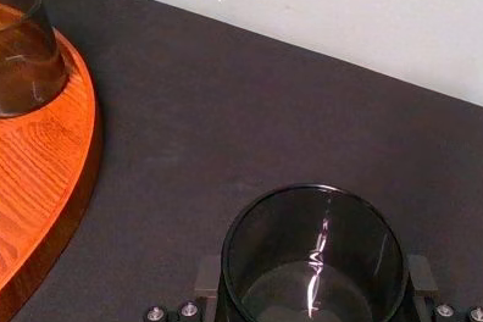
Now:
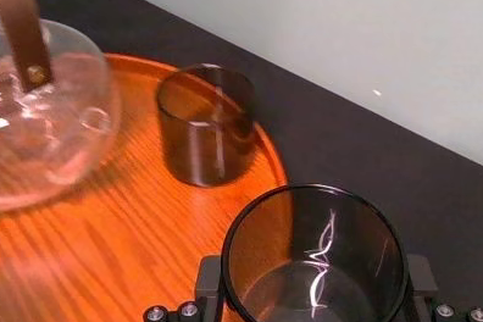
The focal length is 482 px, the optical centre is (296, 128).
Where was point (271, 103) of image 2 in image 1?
[99, 24]
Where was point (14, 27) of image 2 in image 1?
out of view
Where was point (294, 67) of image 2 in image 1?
out of view
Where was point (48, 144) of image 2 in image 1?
out of view
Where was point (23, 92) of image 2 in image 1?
out of view
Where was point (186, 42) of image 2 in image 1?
out of view
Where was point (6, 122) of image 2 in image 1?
out of view
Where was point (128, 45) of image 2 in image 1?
out of view
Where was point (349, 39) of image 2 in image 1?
out of view
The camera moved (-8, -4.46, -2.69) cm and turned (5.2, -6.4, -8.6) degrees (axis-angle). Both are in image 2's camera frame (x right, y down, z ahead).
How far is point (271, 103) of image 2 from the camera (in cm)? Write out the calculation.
In image 1: (99, 24)
Lens distortion: small
Without the rotation = (99, 24) rotated by (-5.2, 6.4, 8.6) degrees = (175, 49)
Shift in x = 175 - 271 = -96 px
Pixels from centre = 175 - 296 = -121 px
Depth = (focal length * move right - pixels from centre * move ahead) / shift = (482 * (-8) - (-121) * (-2.69)) / (-96) = (-3856 - 325.49) / (-96) = -4181.49 / (-96) = 43.6 cm
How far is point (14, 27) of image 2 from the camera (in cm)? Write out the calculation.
In image 1: out of view, so can't triangulate
Depth by eye ~ 23.9 cm
